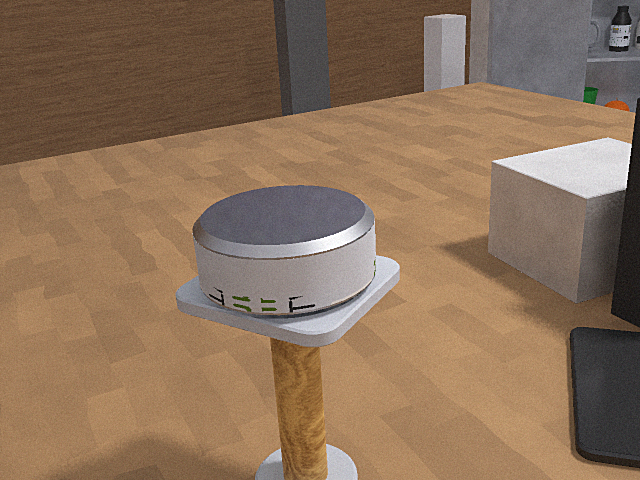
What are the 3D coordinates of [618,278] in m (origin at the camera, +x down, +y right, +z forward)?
(0.029, 0.228, 0.525)

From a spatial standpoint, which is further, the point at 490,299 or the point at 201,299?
the point at 490,299

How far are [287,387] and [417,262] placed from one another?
0.32 m

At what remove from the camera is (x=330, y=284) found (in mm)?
294

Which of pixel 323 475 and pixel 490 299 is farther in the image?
pixel 490 299

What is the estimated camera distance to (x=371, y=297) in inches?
12.46

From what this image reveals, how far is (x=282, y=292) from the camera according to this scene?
0.29 meters

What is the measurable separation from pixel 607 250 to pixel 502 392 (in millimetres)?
172

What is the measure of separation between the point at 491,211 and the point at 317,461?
34.4 centimetres

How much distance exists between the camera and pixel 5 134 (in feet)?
9.81

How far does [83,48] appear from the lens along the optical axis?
307.8cm

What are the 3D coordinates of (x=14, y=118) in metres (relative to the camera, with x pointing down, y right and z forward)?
(-0.528, -1.328, 2.993)

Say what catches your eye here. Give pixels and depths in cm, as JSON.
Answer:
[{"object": "can", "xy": [285, 250], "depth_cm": 28.5}]

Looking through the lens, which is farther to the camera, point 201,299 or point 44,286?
point 44,286

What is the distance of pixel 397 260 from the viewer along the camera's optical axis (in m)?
0.65

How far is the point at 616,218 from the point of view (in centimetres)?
54.2

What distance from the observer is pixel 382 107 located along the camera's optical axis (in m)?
1.26

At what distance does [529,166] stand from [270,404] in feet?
1.02
